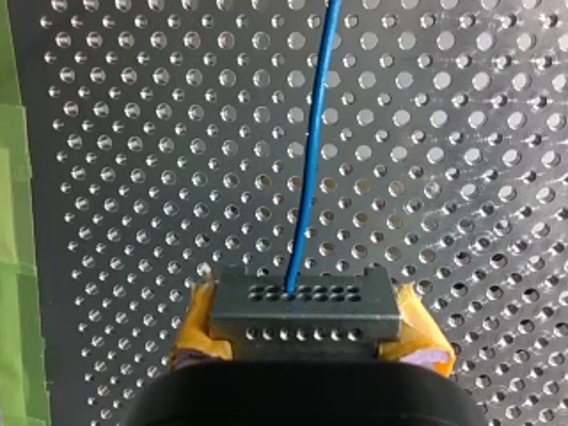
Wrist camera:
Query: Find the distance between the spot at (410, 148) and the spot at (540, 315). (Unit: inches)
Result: 5.0 in or so.
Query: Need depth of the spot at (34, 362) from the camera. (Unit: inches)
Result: The depth is 15.6 in.
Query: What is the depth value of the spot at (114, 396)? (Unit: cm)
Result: The spot at (114, 396) sits about 39.0 cm away.
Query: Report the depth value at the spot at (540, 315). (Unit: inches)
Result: The spot at (540, 315) sits about 12.3 in away.
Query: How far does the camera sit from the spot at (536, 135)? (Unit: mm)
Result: The camera is 289 mm from the spot at (536, 135).
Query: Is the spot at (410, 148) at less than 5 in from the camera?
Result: No
